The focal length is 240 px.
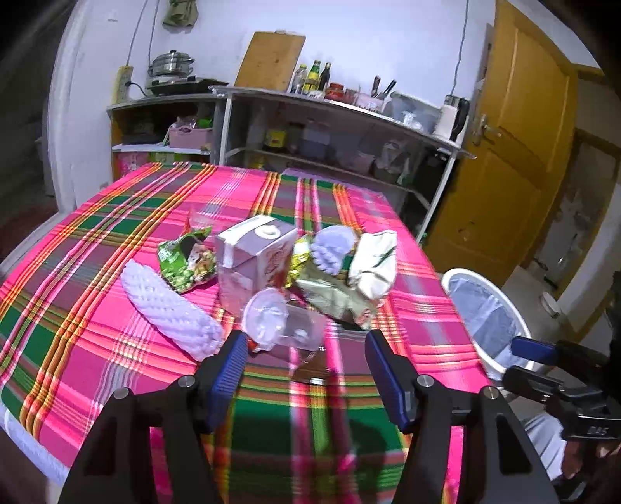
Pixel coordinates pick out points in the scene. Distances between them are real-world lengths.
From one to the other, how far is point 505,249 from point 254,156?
5.553 ft

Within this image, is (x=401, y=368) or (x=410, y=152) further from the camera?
(x=410, y=152)

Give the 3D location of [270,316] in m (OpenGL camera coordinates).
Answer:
(-0.025, -0.030, -0.155)

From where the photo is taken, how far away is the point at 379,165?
1157 mm

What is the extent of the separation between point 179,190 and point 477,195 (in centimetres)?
134.5

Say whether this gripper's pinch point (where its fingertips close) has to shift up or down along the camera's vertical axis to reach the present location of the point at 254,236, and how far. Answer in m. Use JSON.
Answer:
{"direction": "up", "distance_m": 0.058}

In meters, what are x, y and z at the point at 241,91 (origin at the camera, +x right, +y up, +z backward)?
(-0.272, 0.737, -0.746)

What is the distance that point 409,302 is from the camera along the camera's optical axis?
0.249 metres

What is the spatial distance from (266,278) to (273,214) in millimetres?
199

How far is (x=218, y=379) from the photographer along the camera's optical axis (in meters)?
0.078

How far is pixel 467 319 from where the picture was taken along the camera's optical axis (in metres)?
0.421

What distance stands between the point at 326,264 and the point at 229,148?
106.2cm

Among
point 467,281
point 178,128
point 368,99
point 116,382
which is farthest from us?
point 368,99

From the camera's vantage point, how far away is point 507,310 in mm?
365

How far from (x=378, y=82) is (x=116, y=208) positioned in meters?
1.387

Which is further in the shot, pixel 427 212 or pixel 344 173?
pixel 344 173

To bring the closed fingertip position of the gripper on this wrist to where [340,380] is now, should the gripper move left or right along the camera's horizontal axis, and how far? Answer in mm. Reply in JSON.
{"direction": "right", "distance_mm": 25}

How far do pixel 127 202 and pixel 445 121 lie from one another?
1.125 meters

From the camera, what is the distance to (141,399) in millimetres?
63

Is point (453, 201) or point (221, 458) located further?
point (453, 201)

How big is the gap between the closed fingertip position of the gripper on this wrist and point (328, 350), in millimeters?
60

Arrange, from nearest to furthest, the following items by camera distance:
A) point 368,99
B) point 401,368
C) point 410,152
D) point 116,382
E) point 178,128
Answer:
point 401,368 < point 116,382 < point 178,128 < point 368,99 < point 410,152

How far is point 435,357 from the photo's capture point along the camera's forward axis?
19.3 centimetres

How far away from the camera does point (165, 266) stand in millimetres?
196

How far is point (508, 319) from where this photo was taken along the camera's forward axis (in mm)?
358

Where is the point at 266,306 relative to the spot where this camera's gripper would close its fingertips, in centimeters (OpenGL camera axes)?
(-2.8, 1.1, -2.7)

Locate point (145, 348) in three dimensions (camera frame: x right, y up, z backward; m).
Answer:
(-0.121, -0.057, -0.141)
